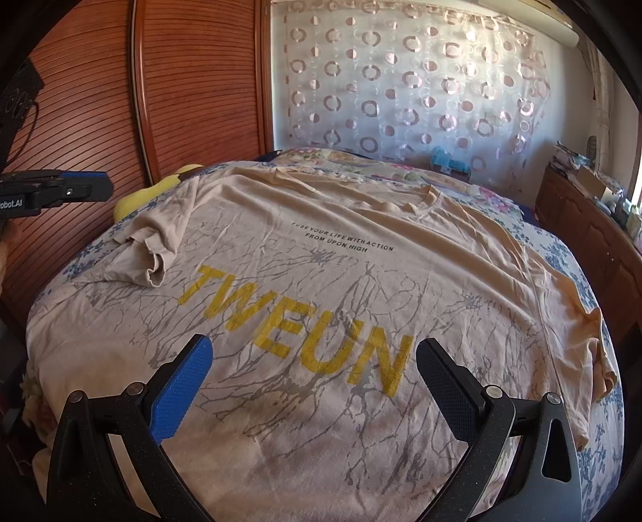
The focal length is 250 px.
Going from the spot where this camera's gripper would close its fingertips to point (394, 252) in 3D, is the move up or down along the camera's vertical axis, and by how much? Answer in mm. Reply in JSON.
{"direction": "up", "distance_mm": 49}

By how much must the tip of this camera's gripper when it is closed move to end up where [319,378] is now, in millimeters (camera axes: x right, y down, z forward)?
(2, 28, 3)

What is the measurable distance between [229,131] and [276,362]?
112.3 cm

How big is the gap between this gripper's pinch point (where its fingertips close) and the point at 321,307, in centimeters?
4.6

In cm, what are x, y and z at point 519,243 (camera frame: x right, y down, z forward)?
(25.5, -2.7, 22.8)

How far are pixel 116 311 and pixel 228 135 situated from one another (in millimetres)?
1052

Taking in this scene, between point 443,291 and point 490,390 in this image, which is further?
point 443,291

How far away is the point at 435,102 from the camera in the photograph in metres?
1.404

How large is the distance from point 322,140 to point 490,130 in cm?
143.8

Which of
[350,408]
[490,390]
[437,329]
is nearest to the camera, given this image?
[490,390]

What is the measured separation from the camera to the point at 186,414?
10.8 centimetres

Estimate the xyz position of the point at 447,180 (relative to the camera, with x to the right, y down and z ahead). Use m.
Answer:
(0.715, -0.458, 1.130)

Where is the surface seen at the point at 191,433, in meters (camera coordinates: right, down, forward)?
(-0.067, 0.091, 0.100)

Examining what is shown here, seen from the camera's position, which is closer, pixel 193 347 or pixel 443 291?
pixel 193 347

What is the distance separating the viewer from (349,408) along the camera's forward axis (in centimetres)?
11.7

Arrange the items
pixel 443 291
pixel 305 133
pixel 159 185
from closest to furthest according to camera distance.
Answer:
pixel 443 291 < pixel 159 185 < pixel 305 133

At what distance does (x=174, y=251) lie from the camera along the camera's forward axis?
22.5cm

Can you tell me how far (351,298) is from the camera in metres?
0.182

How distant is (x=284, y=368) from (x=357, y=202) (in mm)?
220

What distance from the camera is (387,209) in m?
0.279

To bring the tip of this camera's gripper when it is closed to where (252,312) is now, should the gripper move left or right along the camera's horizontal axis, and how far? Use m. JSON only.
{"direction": "left", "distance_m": 0.045}

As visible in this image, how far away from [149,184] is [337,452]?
926mm

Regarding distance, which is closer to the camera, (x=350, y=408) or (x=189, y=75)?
(x=350, y=408)

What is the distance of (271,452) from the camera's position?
0.097 meters

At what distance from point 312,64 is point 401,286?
215.4 cm

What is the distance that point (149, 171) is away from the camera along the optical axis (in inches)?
26.18

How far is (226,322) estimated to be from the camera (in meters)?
0.163
